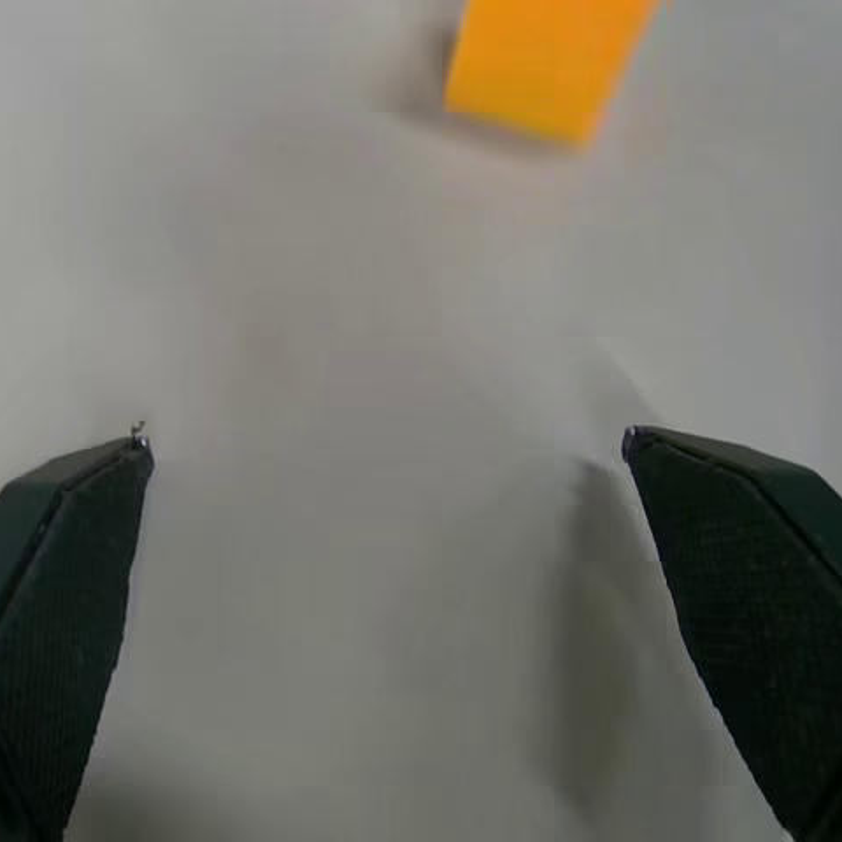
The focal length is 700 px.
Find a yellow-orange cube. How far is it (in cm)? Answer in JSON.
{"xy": [544, 62], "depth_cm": 12.3}
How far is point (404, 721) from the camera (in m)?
0.089
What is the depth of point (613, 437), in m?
0.112
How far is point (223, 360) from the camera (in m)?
0.115
